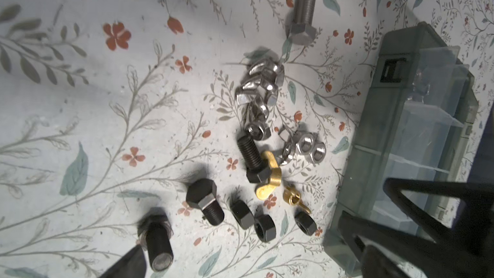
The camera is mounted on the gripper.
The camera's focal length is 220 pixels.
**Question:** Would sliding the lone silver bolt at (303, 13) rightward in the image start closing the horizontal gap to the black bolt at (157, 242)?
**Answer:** No.

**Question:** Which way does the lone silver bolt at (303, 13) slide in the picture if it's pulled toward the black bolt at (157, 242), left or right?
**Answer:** Left.

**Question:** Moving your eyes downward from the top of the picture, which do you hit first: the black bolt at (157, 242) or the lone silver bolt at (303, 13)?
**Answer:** The lone silver bolt.

